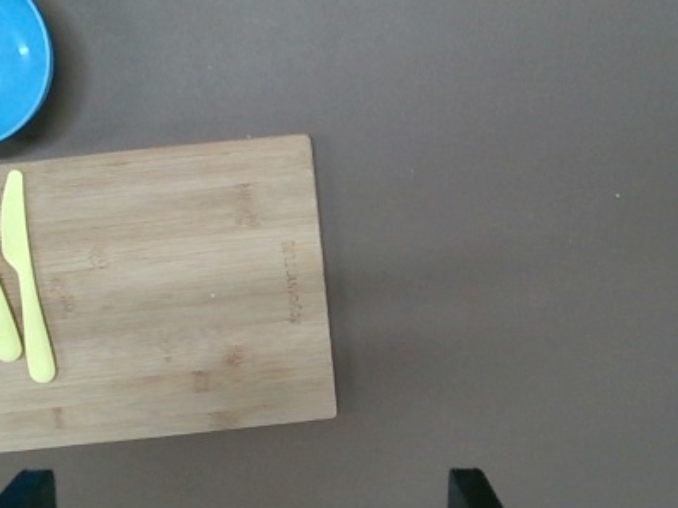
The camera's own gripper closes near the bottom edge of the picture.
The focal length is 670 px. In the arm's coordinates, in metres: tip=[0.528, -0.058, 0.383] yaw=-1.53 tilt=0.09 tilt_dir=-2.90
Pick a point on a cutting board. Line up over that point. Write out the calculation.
Cutting board: pixel (181, 263)
Spot straight below the gripper: (274, 229)
Offset right in the picture ≈ -0.076 m
Offset up in the picture ≈ -0.026 m
Picture right, in the arm's axes = (cos(yaw), sin(yaw)) = (cos(-1.53), sin(-1.53)) = (0.041, -0.999)
Picture up, in the arm's axes = (-sin(yaw), cos(yaw)) = (0.999, 0.041)
Move = offset right * picture right + offset up * picture up = -0.076 * (0.041, -0.999) + (-0.026) * (0.999, 0.041) = (-0.029, 0.075) m
Target = tip + move = (0.528, -0.058) + (-0.029, 0.075) = (0.499, 0.017) m
Distance to move = sqrt((-0.029)^2 + 0.075^2) = 0.080 m
Lined up to begin with (within 0.02 m)? 0.080 >= 0.02, so no
